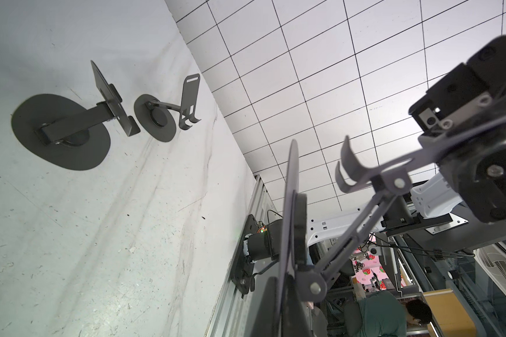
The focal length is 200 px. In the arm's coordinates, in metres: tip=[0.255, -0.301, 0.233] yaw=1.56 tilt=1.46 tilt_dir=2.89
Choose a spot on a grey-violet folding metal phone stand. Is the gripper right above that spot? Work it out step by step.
Grey-violet folding metal phone stand: pixel (61, 131)
Spot straight below the gripper: (271, 284)
Error right in the picture ≈ -0.085 m
Error up in the picture ≈ 0.148 m
Picture right, in the arm's axes = (cos(yaw), sin(yaw)) = (cos(1.56), sin(1.56)) = (0.011, 1.000)
Picture up, in the arm's axes = (-sin(yaw), cos(yaw)) = (-1.000, 0.011)
Move = error right × picture right + error up × picture up = -0.085 × (0.011, 1.000) + 0.148 × (-1.000, 0.011) = (-0.149, -0.083) m
Goal = tip + move = (0.255, -0.301) + (-0.149, -0.083) = (0.106, -0.384) m
Distance to move = √((-0.149)² + (-0.083)²) = 0.171 m
Lined up (within 0.02 m)? 0.171 ≥ 0.02, so no
